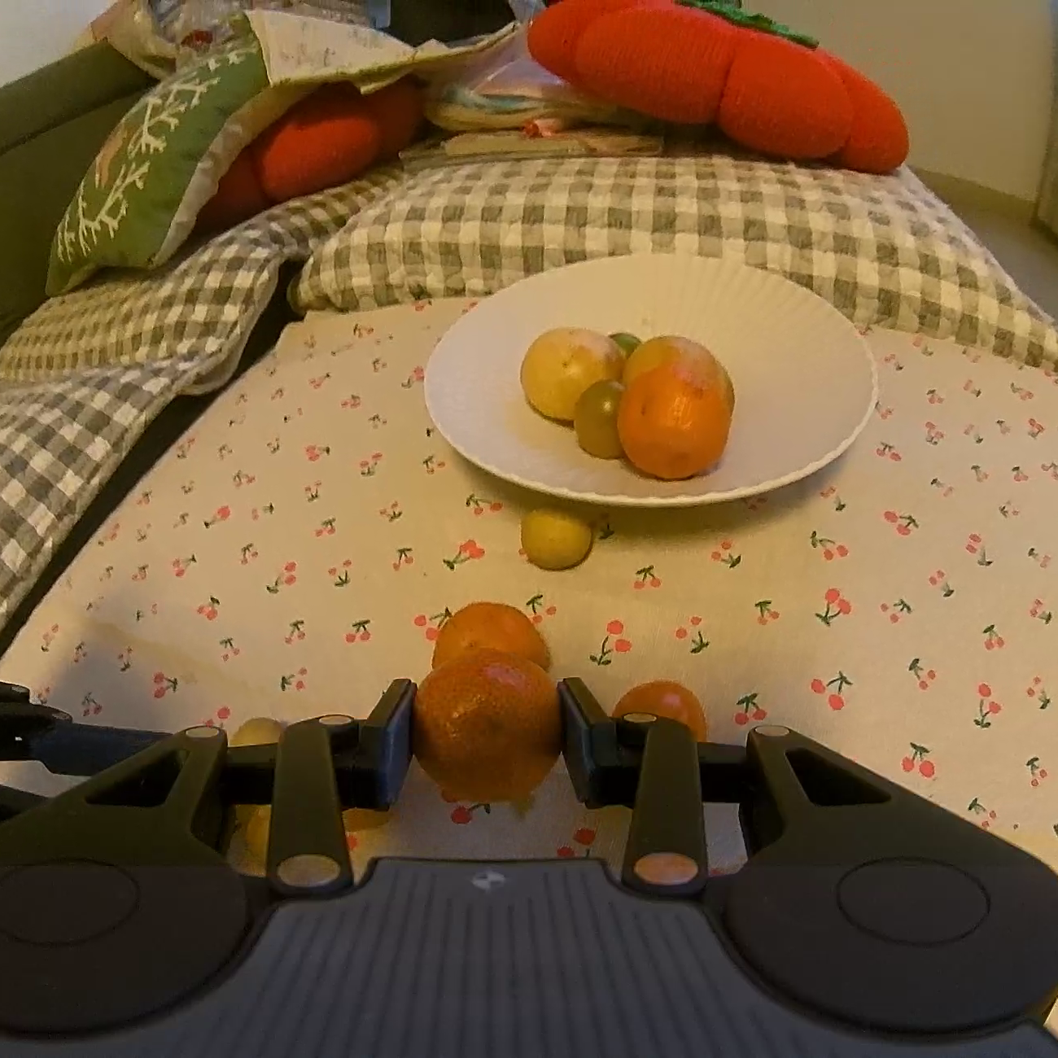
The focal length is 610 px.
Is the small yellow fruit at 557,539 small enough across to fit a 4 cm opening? Yep
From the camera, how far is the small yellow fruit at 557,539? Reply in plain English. The small yellow fruit at 557,539 sits 23.1 cm from the camera.
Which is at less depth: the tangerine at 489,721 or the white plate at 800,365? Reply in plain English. Looking at the tangerine at 489,721 and the white plate at 800,365, the camera sits closer to the tangerine.
